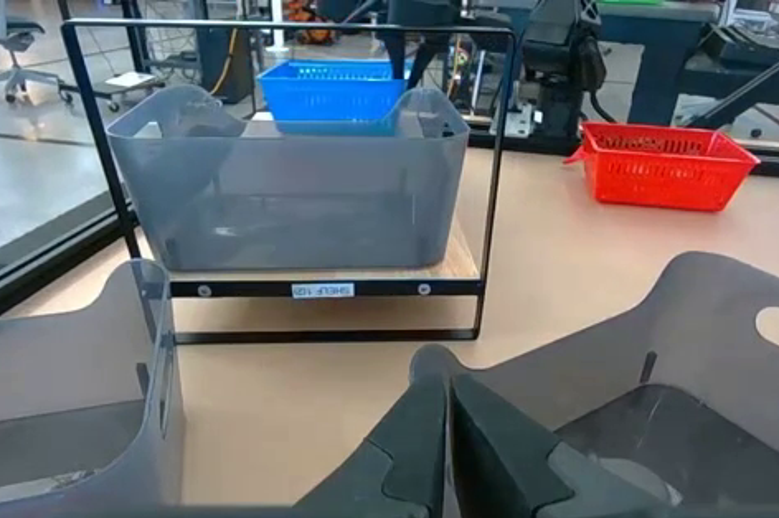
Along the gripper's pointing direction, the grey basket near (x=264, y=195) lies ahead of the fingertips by 19.5 cm.
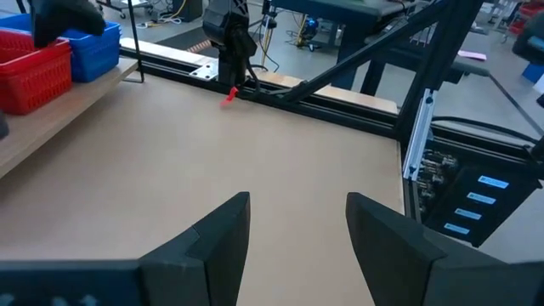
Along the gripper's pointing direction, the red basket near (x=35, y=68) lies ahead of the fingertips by 27.4 cm.
